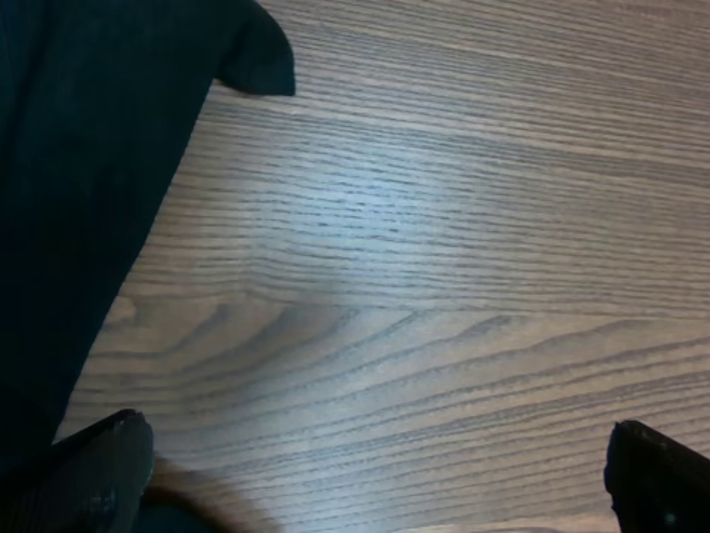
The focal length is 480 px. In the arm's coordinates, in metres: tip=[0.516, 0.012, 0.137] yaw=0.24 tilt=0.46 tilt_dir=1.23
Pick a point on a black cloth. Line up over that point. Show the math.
Black cloth: at (59, 83)
Spot straight below the gripper: (300, 314)
Offset right in the image: about -0.096 m
Offset up in the image: about 0.097 m
Image right, in the arm's axes = (cos(yaw), sin(yaw)) = (cos(0.24), sin(0.24)) = (0.971, 0.238)
Image up, in the arm's axes = (-sin(yaw), cos(yaw)) = (-0.238, 0.971)
Move = offset right * image right + offset up * image up = -0.096 * (0.971, 0.238) + 0.097 * (-0.238, 0.971) = (-0.116, 0.071) m
Target = tip + move = (0.516, 0.012) + (-0.116, 0.071) = (0.400, 0.083) m
Length of the move = sqrt((-0.116)^2 + 0.071^2) = 0.136 m
Lined up to begin with (within 0.02 m)? 0.136 >= 0.02, so no
